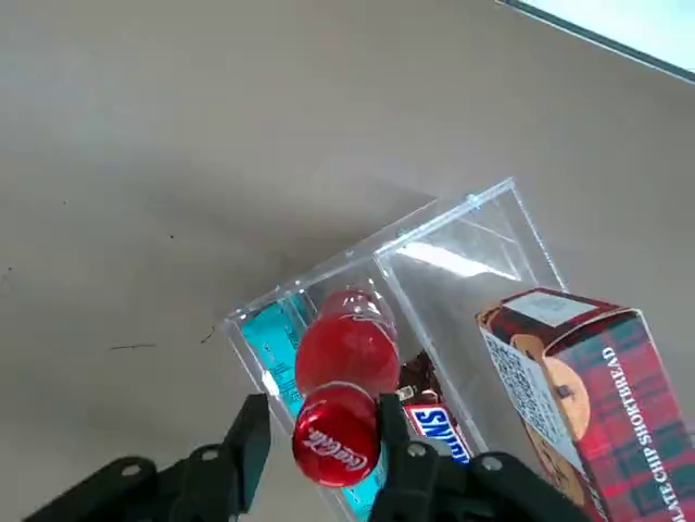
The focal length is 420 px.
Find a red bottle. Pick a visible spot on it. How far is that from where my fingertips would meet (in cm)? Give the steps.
Where the fingertips would meet: pixel (325, 410), depth ≈ 15.6 cm
Red bottle: pixel (349, 364), depth ≈ 17.3 cm
Ahead = object depth − fingertip depth = 17.3 − 15.6 = 1.7 cm
Right of the fingertips ≈ 0.9 cm
Down from the fingertips ≈ -1.3 cm
Total distance = √(ahead² + right² + down²) = √(1.7² + 0.9² + (-1.3)²) = 2.3 cm
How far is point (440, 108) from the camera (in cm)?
37.5
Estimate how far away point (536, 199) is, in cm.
38.1
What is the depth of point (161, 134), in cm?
37.8
